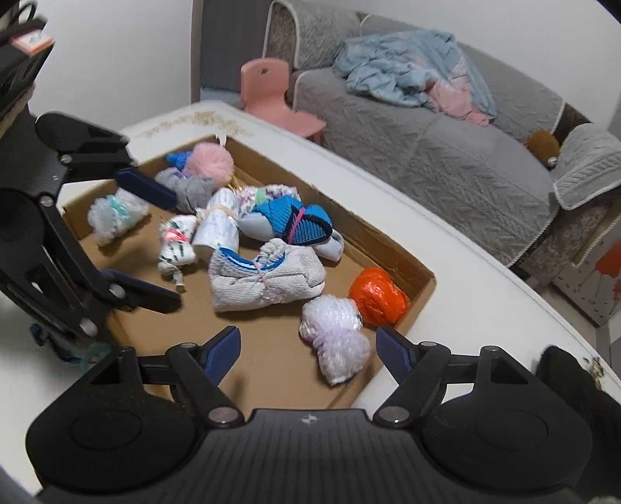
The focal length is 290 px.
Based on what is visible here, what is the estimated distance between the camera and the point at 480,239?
0.953 m

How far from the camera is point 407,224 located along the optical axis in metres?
0.356

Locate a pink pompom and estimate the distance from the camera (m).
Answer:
(209, 162), 0.305 m

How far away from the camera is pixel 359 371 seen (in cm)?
19.1

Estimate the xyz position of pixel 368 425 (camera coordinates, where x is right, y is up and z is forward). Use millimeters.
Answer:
(12, -33, 51)

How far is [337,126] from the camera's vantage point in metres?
1.078

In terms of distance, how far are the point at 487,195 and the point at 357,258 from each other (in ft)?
2.750

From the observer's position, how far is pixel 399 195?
1.293 feet

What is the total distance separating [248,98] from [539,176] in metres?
1.161

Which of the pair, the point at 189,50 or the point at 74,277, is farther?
the point at 189,50

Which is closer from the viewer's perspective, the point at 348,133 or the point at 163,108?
the point at 348,133

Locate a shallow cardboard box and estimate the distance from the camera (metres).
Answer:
(388, 240), 0.261 metres

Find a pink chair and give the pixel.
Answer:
[272, 92]

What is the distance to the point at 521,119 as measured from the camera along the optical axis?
975 millimetres

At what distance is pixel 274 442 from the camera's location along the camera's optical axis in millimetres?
46

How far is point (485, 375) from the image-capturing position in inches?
2.55

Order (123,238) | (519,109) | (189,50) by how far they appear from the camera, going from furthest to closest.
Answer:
(189,50) → (519,109) → (123,238)

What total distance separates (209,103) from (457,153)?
80.2cm

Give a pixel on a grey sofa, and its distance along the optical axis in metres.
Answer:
[446, 127], 0.901 metres

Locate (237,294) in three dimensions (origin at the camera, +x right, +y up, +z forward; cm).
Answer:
(-5.3, -2.4, 21.1)

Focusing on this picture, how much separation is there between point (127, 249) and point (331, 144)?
104.9cm
